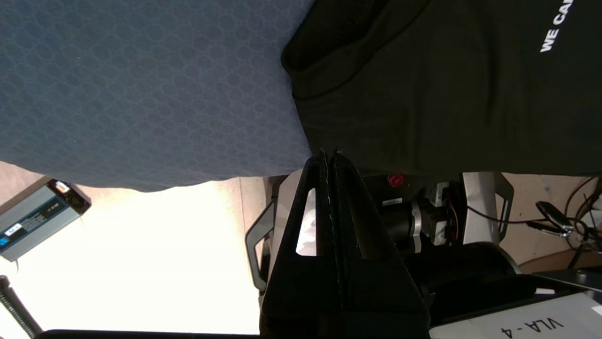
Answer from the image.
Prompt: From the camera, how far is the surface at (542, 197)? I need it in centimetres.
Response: Looking through the camera, the surface at (542, 197) is about 104 centimetres away.

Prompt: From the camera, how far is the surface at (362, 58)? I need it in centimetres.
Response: Looking through the camera, the surface at (362, 58) is about 15 centimetres away.

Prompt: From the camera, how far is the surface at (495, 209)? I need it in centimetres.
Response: Looking through the camera, the surface at (495, 209) is about 65 centimetres away.

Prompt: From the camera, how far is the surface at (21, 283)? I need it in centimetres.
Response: Looking through the camera, the surface at (21, 283) is about 79 centimetres away.

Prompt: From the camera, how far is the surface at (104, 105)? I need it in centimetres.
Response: Looking through the camera, the surface at (104, 105) is about 16 centimetres away.

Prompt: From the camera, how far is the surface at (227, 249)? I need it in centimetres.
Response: Looking through the camera, the surface at (227, 249) is about 86 centimetres away.

